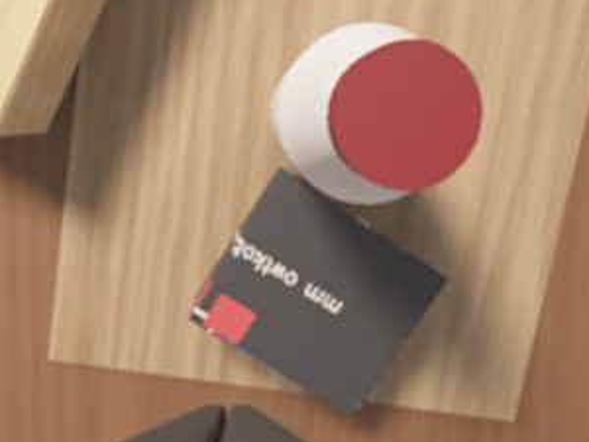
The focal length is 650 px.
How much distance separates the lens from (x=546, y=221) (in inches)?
11.30

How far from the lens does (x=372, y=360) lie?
25.6cm

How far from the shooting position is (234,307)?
249mm

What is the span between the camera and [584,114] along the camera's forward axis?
0.280m
